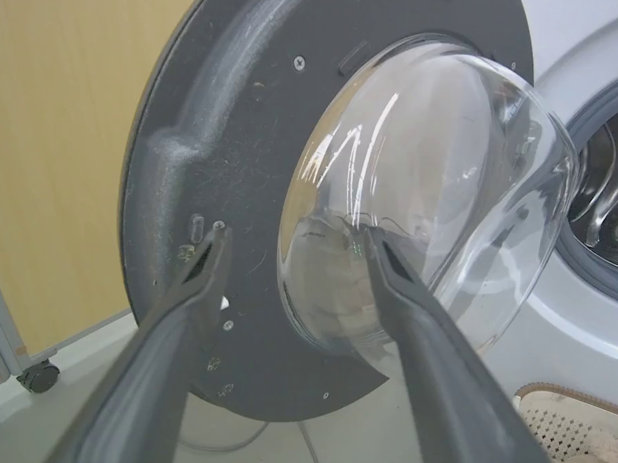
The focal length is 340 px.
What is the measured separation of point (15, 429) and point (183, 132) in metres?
0.757

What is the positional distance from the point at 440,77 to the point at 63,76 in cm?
62.3

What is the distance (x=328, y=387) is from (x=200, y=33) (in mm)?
314

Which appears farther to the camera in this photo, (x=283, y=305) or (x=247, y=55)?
(x=283, y=305)

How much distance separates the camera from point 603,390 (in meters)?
0.504

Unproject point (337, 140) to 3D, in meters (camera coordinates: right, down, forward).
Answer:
(0.018, -0.058, 0.213)

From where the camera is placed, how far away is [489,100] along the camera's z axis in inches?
9.09

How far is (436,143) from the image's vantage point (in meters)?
0.219

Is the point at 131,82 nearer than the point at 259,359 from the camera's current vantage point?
No

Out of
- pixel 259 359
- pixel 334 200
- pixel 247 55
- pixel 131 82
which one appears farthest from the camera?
pixel 131 82

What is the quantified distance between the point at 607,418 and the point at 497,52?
1.866 ft

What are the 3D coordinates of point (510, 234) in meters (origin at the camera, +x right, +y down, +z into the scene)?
(0.162, 0.003, 0.269)

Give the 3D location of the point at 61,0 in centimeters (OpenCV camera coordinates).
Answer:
(-40.1, -37.5, 50.1)

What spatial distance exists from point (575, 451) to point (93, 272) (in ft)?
3.016

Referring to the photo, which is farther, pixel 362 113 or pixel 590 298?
pixel 590 298

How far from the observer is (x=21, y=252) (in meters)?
0.577

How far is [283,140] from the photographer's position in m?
0.205

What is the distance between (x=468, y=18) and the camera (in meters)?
0.262

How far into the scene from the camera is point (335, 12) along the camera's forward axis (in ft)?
0.638

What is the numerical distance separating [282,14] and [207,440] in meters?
0.676

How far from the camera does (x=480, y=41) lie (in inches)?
11.06

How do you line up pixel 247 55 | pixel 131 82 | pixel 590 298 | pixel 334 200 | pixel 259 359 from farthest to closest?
pixel 131 82, pixel 590 298, pixel 259 359, pixel 334 200, pixel 247 55

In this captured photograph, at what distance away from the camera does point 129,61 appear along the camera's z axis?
617 mm
